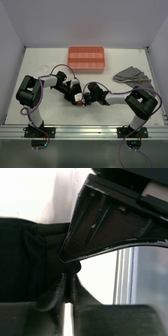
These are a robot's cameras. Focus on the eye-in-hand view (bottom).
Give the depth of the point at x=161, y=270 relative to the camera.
50.2 cm.
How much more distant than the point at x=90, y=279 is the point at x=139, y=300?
12.8 cm.
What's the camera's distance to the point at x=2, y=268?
11.2 cm.
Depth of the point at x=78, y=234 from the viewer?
13.4 cm.
